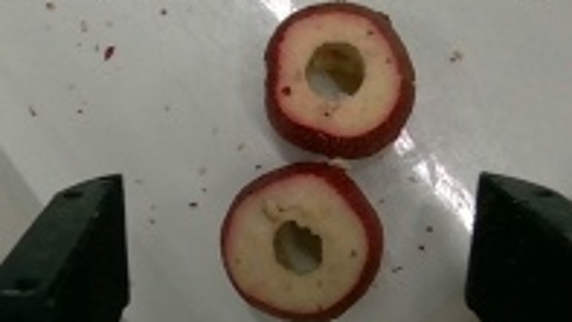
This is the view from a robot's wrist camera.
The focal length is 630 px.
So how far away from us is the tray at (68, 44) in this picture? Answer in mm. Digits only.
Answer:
146
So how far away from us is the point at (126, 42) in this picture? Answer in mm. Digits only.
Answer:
144
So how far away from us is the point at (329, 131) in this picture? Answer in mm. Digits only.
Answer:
118
